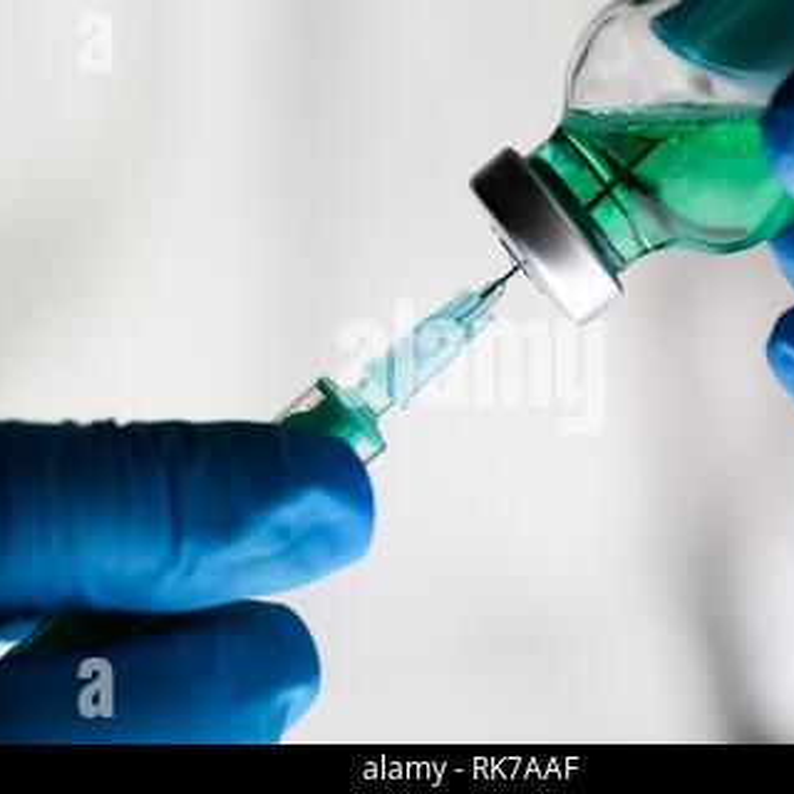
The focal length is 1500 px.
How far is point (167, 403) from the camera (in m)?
0.208
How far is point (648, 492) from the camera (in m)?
0.210
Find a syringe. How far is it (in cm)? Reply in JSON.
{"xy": [331, 423], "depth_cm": 16.6}
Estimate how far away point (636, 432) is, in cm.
21.1
